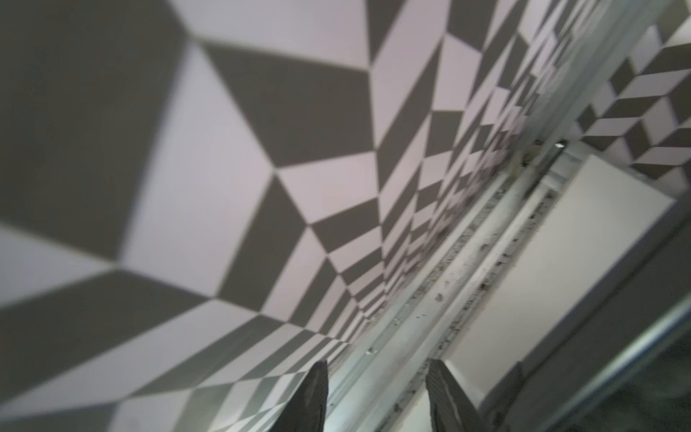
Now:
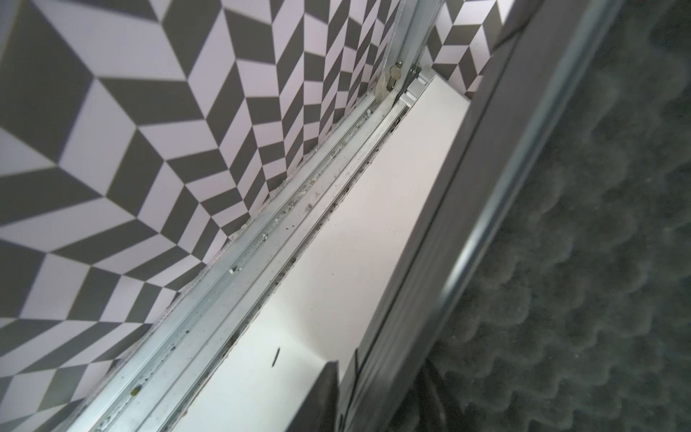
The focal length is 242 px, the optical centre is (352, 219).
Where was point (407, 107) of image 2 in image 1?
[552, 191]
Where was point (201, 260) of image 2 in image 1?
[346, 341]
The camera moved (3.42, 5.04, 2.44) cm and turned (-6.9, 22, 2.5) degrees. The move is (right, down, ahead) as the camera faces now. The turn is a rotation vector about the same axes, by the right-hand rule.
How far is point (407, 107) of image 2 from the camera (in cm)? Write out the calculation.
Match in image 1: (552, 191)
Lens distortion: small, but non-square pixels can throw off triangulation
Estimated depth ≈ 28.1 cm
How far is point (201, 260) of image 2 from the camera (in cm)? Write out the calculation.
Match in image 1: (346, 341)
Lens distortion: small, but non-square pixels can throw off triangulation
Estimated depth ≈ 19.5 cm
